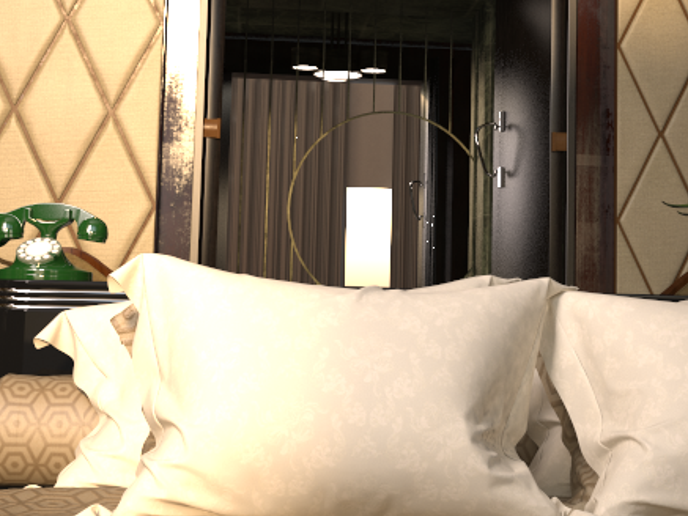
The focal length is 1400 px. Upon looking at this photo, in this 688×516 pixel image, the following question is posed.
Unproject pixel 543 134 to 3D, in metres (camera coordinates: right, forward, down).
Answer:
(0.70, 4.81, -0.43)

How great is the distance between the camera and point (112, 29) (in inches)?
176

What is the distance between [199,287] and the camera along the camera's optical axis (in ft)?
5.27

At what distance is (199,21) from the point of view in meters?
4.64

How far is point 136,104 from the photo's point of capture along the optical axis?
4460mm

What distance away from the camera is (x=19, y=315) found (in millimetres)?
2204

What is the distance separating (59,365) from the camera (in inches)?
86.8

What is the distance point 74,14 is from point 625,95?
1812 mm

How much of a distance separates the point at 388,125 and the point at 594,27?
1.86 metres

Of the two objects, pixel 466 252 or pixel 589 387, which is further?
pixel 466 252

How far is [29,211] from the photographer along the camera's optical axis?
91.6 inches

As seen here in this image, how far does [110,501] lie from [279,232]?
184 inches

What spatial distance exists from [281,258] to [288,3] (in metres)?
1.18

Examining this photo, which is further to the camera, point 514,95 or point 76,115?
point 514,95

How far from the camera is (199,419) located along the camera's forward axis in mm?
1501

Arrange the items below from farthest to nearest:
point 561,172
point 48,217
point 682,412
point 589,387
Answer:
point 561,172, point 48,217, point 589,387, point 682,412

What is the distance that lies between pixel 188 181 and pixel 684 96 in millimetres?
1671

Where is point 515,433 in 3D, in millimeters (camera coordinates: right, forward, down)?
(202, 1648, 206)

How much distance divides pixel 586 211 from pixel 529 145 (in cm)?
41

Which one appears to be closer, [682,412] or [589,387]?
[682,412]

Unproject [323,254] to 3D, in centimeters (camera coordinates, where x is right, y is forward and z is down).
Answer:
(-9, 640, -2)

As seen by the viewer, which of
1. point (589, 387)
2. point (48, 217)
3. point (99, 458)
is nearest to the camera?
point (589, 387)

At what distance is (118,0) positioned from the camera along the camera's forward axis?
4467mm
